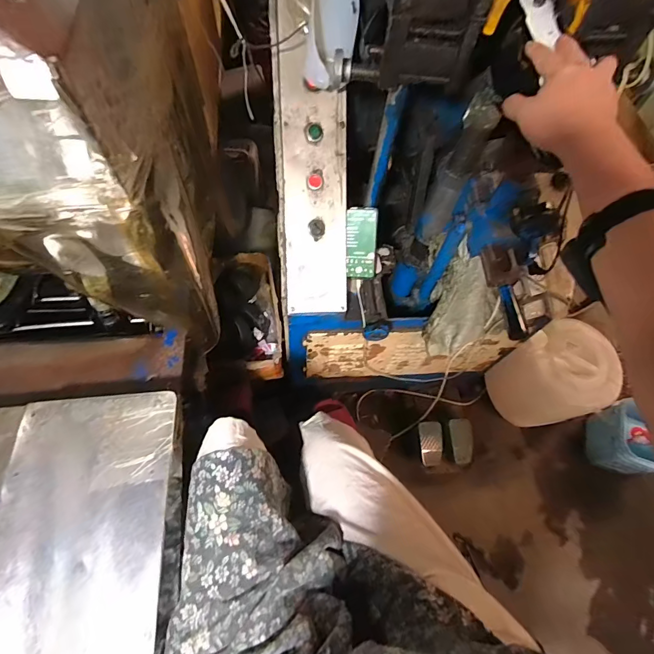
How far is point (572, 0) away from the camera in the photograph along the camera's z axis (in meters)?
0.478

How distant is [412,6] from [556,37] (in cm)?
17.5

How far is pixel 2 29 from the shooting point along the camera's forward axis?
265 millimetres

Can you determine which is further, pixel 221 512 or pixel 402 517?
pixel 402 517

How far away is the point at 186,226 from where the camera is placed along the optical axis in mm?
604

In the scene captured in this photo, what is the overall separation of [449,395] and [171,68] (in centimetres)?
125.1

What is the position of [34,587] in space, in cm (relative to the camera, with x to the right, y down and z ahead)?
(-36.1, 32.2, 47.0)

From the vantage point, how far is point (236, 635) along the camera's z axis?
424 mm

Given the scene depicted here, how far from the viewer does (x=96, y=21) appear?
35.2 centimetres

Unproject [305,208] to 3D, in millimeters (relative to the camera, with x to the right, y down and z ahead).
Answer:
(-43, -242, 778)

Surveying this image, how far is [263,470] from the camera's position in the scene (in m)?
0.536

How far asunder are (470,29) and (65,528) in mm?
840

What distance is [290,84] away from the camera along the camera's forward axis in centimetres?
71.9

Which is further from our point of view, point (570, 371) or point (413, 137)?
point (570, 371)

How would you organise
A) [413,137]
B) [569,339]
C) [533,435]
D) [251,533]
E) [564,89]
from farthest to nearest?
[533,435], [569,339], [413,137], [251,533], [564,89]

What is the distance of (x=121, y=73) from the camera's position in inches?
15.57

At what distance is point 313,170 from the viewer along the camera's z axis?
0.762 m

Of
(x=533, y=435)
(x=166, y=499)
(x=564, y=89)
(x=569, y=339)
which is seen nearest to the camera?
(x=564, y=89)

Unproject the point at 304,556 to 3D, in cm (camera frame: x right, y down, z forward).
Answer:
(-2.8, 29.3, 48.6)

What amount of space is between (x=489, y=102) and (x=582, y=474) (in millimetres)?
1475

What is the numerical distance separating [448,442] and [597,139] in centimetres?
109.1

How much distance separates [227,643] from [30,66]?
568 mm

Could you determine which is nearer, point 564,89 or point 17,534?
point 564,89
